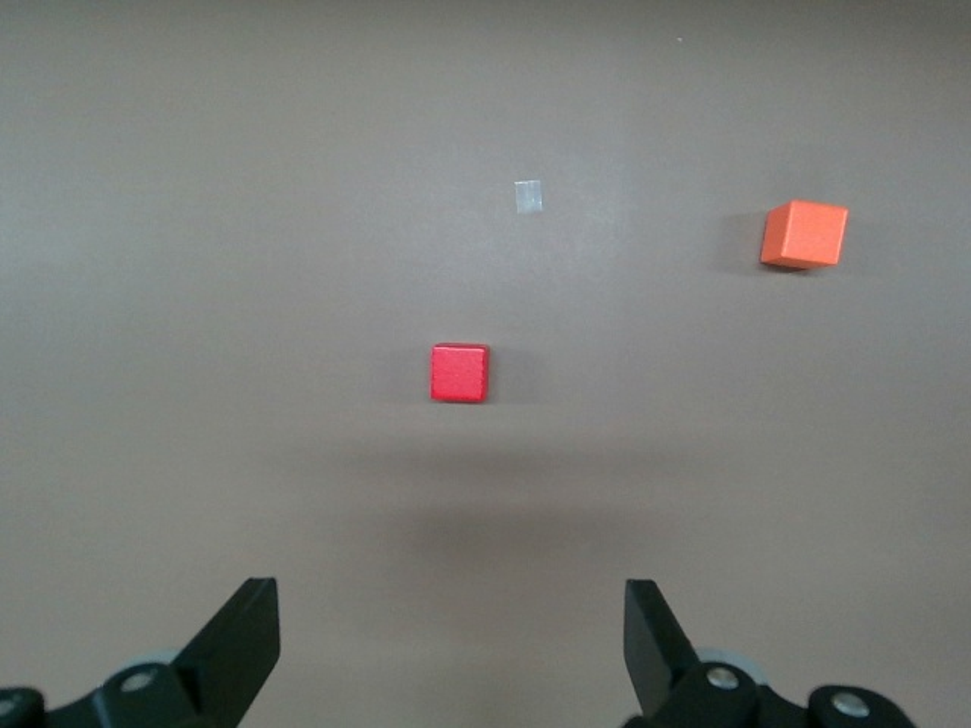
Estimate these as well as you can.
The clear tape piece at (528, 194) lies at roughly 55.3cm from the camera.
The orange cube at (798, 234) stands 4.9cm high.
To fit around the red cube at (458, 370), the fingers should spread 5.0cm.
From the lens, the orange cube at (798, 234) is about 50.0cm away.
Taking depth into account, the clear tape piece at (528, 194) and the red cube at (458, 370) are 17.9cm apart.
